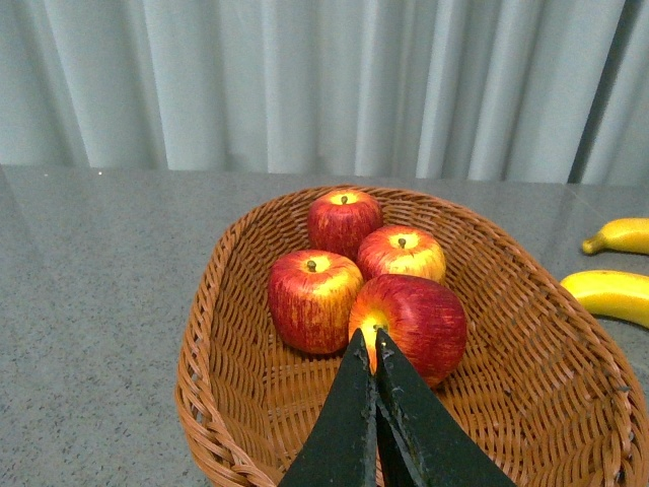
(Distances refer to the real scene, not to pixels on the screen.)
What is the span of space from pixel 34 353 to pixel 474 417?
0.316m

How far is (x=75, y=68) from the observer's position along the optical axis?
587 millimetres

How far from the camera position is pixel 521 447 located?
0.225 m

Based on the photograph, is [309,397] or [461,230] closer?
[309,397]

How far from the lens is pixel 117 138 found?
2.152ft

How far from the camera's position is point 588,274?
34.6 centimetres

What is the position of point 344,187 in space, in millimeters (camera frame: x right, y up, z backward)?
(21, 65, -419)

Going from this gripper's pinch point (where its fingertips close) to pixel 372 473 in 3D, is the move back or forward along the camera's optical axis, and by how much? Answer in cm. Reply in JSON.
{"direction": "back", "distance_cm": 3.9}

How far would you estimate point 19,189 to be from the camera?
0.588 meters

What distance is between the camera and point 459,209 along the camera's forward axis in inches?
14.92

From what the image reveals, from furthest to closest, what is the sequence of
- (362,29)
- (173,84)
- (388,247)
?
(173,84)
(362,29)
(388,247)

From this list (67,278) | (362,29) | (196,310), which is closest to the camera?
(196,310)

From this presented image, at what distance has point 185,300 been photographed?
360 mm

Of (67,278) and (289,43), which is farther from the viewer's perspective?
(289,43)

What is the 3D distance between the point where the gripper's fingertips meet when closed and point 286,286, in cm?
16.9

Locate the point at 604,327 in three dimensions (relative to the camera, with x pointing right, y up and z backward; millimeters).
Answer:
(236, -65, -336)

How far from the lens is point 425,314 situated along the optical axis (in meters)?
0.223

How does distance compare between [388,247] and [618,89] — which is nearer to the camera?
[388,247]

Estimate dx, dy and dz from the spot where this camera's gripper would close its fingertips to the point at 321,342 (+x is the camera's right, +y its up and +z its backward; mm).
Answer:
(-10, -41, -172)

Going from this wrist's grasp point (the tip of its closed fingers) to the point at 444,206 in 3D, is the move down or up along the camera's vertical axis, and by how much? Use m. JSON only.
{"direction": "up", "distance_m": 0.062}

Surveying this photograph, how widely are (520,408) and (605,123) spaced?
1.796 ft

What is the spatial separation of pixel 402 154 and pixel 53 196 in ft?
1.724

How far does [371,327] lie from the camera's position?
0.801 feet

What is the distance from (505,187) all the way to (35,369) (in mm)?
615

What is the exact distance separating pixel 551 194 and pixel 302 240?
1.359ft

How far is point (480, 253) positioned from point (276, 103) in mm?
390

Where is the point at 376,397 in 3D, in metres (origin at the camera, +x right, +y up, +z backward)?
(0.011, -0.030, -0.082)
